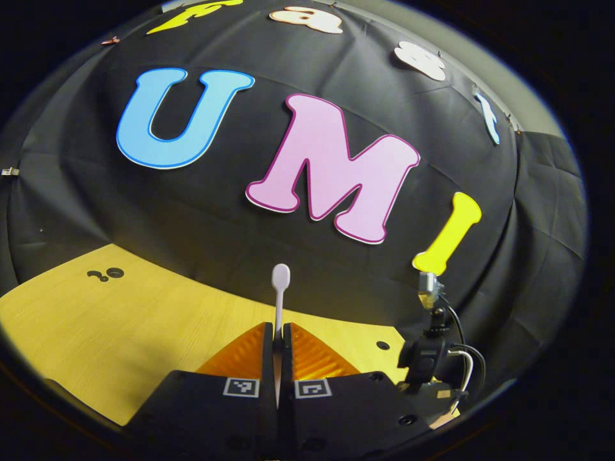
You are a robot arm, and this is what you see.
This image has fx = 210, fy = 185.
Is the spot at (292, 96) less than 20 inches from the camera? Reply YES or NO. YES
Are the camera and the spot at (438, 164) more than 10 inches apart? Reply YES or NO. YES
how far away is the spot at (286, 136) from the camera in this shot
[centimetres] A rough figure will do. 39 centimetres
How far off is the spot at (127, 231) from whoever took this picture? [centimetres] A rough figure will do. 42 centimetres
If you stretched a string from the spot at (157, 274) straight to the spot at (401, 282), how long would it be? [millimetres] 722 millimetres
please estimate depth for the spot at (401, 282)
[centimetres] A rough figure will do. 56 centimetres
